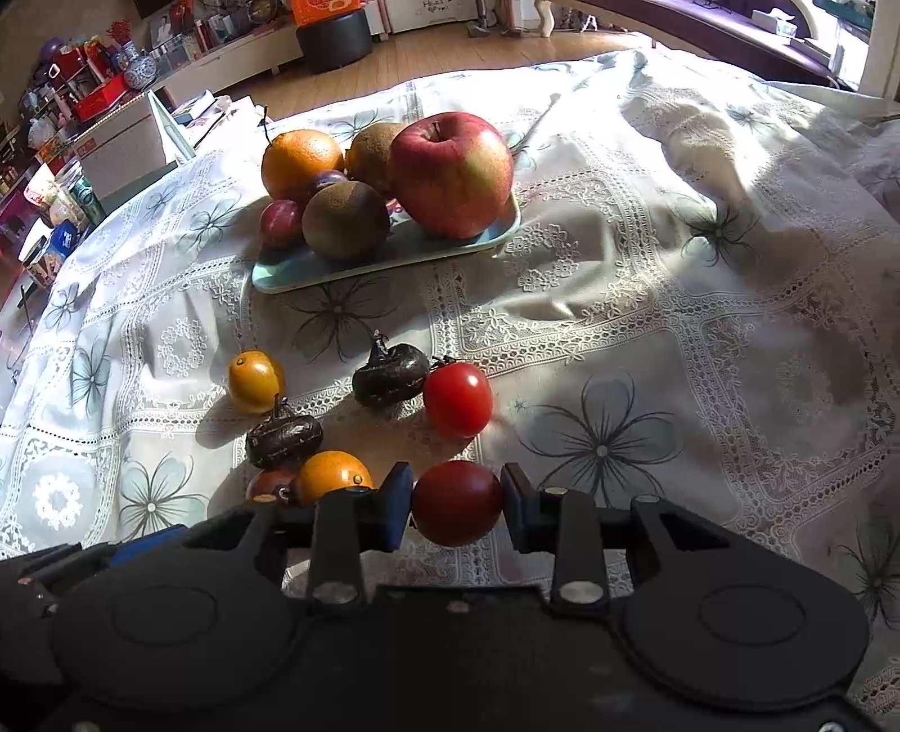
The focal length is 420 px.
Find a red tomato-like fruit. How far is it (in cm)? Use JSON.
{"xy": [457, 499], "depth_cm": 12.3}
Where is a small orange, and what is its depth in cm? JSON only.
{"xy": [254, 374], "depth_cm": 23.2}
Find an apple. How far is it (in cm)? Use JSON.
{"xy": [451, 161], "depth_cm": 20.8}
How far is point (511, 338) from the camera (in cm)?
23.8
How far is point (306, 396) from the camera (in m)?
0.251
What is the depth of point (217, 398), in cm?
25.8
